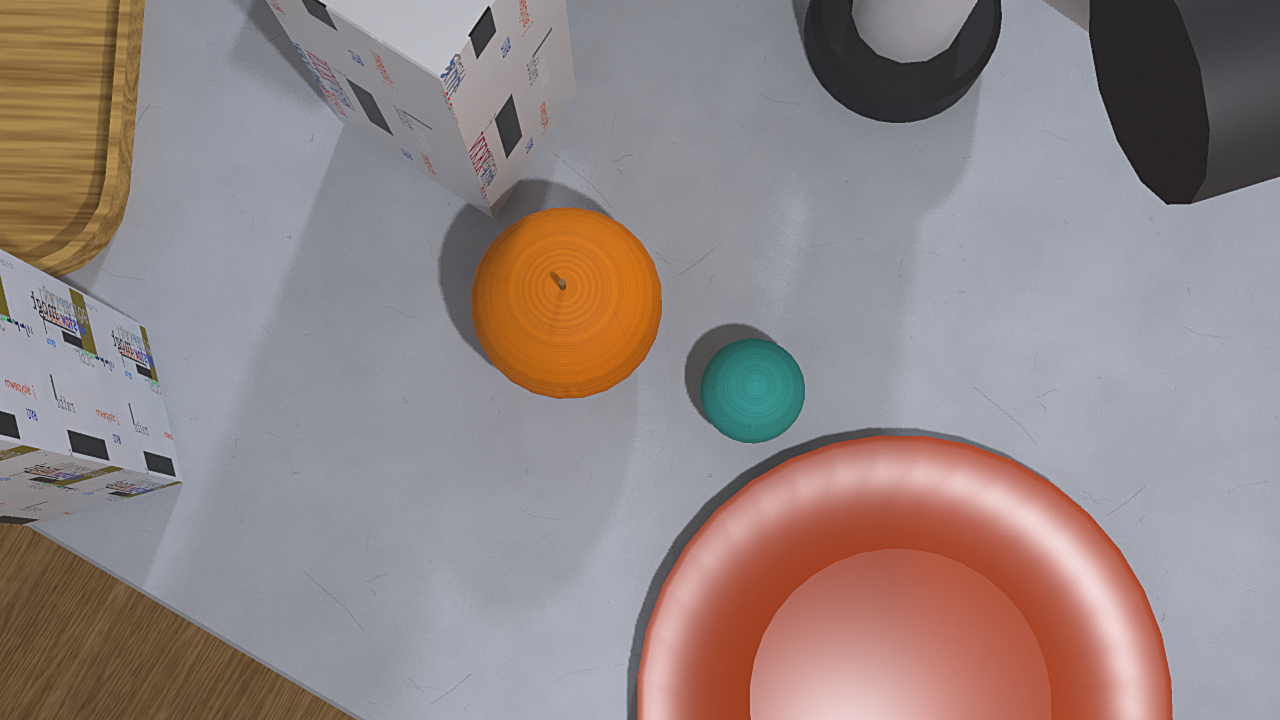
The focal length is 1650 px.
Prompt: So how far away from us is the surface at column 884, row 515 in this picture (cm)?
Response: From the viewpoint of this photo, the surface at column 884, row 515 is 67.6cm away.

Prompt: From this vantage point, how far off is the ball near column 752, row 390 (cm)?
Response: The ball near column 752, row 390 has a depth from the camera of 64.9cm.

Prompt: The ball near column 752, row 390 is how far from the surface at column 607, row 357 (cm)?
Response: Between the surface at column 607, row 357 and the ball near column 752, row 390, the distance is 6.0cm.

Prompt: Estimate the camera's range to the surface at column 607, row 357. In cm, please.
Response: The range from the camera to the surface at column 607, row 357 is 63.5cm.

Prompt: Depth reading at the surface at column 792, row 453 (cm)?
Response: The camera's distance to the surface at column 792, row 453 comes out to 68.9cm.

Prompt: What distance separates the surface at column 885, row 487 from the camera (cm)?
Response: From the look of it, the surface at column 885, row 487 is 67.5cm from the camera.

